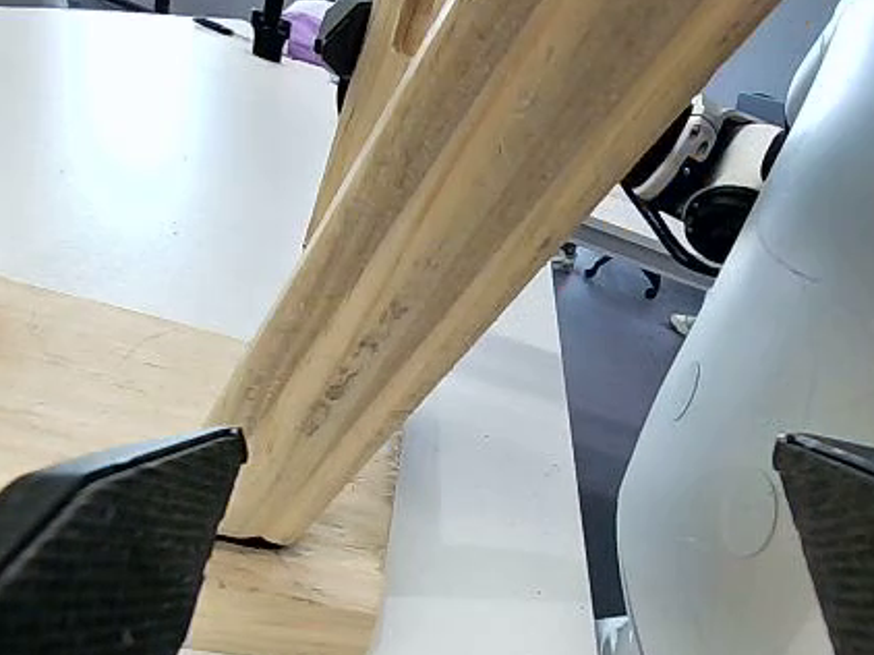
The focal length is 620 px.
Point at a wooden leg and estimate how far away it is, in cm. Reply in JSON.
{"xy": [595, 7], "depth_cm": 9.8}
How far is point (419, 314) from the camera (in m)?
0.135
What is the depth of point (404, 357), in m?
0.143
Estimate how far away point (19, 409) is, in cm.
17.1
